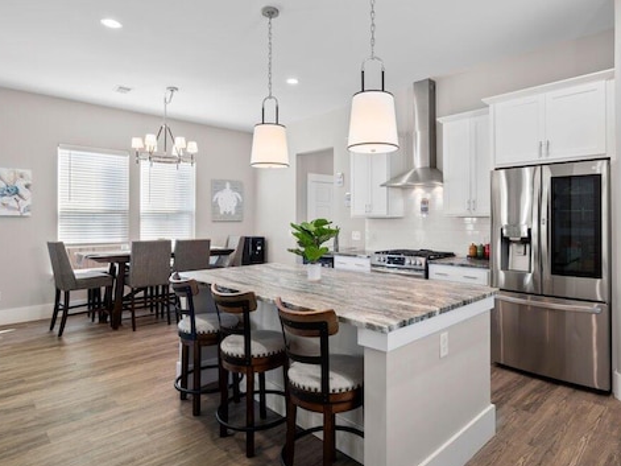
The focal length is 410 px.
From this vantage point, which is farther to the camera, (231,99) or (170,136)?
(170,136)

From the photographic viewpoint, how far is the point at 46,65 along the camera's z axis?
14.6ft

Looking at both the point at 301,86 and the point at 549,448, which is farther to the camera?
the point at 301,86

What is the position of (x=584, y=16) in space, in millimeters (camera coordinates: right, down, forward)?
(2218, -1750, 3047)

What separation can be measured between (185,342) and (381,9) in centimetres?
285

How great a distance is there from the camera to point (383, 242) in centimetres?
532

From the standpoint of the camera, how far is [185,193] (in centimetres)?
680

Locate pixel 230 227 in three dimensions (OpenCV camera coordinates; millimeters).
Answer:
(-1391, -106, 7311)

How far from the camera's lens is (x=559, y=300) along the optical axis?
121 inches

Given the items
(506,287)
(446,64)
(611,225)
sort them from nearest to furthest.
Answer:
1. (611,225)
2. (506,287)
3. (446,64)

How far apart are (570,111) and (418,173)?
67.1 inches

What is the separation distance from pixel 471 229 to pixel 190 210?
450 cm

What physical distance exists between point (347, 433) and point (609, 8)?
358cm

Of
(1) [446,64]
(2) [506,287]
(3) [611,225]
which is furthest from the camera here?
(1) [446,64]

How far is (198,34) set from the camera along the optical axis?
11.9ft

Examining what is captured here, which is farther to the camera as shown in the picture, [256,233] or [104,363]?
[256,233]

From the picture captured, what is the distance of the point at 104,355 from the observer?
13.7 feet

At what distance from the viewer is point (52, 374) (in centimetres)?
372

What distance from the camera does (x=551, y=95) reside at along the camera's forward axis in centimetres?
314

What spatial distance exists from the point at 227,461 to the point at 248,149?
5966mm

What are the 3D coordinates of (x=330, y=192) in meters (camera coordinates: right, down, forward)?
(0.38, -0.76, 7.45)

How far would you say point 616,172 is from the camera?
109 inches

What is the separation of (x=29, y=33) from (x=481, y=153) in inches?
168
